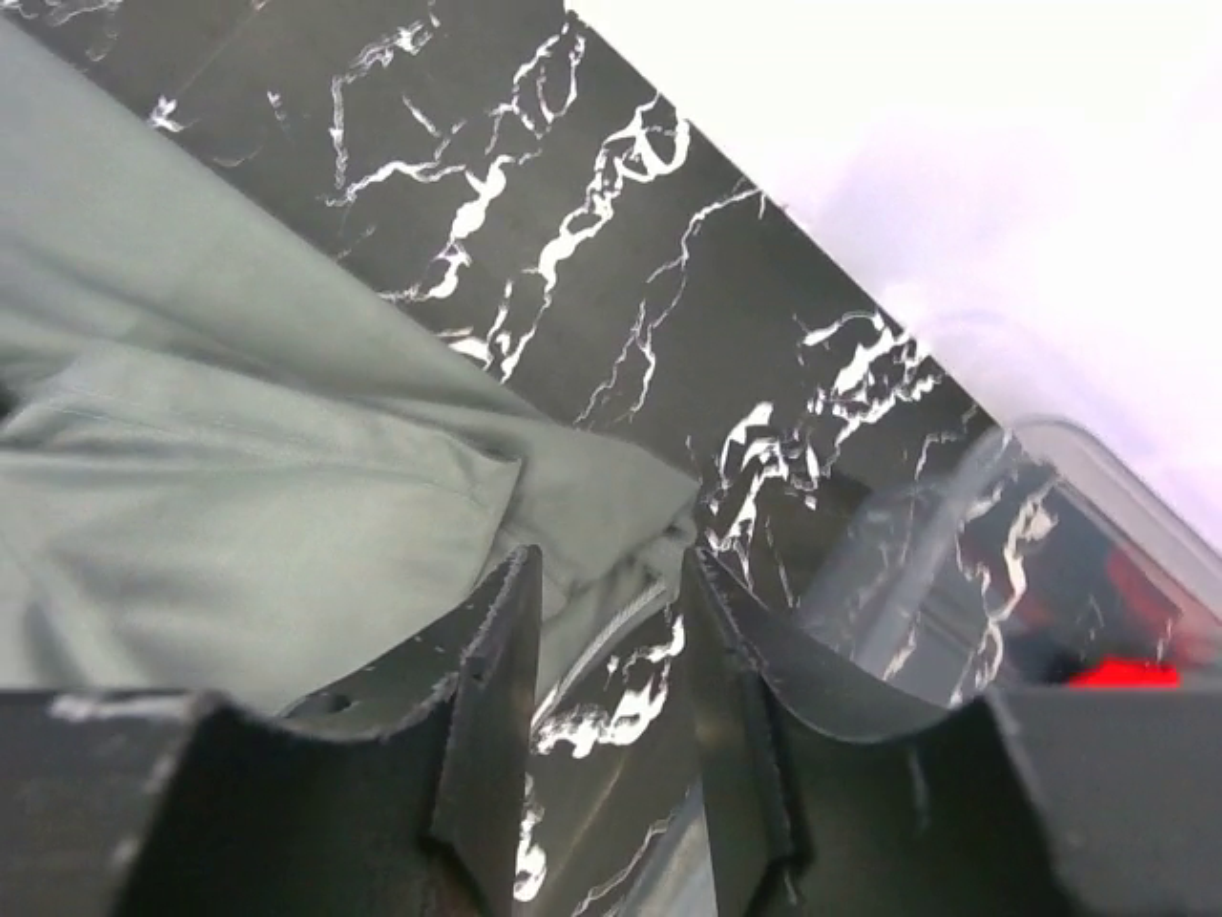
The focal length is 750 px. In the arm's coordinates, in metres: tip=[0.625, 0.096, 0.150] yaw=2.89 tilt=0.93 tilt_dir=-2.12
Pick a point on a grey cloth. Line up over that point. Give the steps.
Grey cloth: at (260, 478)
Where the gripper would land: (483, 523)
Offset right in the image ~ -0.075 m
Offset up in the image ~ 0.017 m
Image right, in the arm's axes = (cos(yaw), sin(yaw)) = (cos(2.89), sin(2.89)) = (-0.969, 0.249)
Image up, in the arm's axes = (-sin(yaw), cos(yaw)) = (-0.249, -0.969)
Move = offset right * image right + offset up * image up = -0.075 * (-0.969, 0.249) + 0.017 * (-0.249, -0.969) = (0.068, -0.035) m
New position = tip + move = (0.625, 0.096) + (0.068, -0.035) = (0.693, 0.061) m
Distance to move = sqrt(0.068**2 + (-0.035)**2) = 0.076 m
Lined up already (within 0.02 m)? 0.076 >= 0.02, so no
